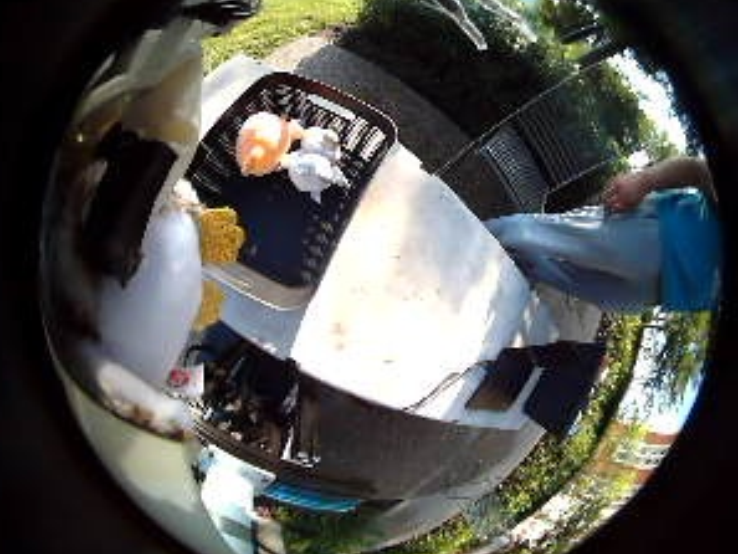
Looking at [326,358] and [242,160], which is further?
[326,358]

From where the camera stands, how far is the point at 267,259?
354 mm

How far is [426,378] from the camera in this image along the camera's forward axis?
48.4 cm

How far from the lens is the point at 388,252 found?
0.422 metres

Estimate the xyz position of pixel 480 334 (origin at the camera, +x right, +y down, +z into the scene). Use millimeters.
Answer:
(342, 184, 517)

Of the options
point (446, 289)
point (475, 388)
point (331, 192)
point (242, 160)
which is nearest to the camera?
point (242, 160)

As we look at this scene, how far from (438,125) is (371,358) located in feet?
4.547

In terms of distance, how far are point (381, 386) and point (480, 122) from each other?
161.6 centimetres

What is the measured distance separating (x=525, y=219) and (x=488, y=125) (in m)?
0.969

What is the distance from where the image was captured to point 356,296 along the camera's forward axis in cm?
41.4

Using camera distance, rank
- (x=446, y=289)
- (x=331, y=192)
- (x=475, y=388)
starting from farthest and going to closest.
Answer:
(x=475, y=388), (x=446, y=289), (x=331, y=192)

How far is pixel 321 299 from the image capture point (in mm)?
397

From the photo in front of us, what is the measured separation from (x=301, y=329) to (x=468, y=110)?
1571 millimetres

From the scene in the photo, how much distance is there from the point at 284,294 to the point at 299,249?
0.333 feet

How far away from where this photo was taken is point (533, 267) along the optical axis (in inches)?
28.16

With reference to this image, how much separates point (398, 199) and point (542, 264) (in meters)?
0.773

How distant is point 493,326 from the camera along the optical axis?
0.530m

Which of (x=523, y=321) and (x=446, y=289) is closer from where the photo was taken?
(x=446, y=289)

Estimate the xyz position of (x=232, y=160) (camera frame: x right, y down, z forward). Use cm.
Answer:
(-27.8, -22.3, 27.9)

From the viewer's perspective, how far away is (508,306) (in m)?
0.546

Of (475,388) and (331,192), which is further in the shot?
(475,388)

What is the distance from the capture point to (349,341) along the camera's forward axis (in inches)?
16.66

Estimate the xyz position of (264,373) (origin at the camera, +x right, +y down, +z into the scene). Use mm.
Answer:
(-341, 321, 536)
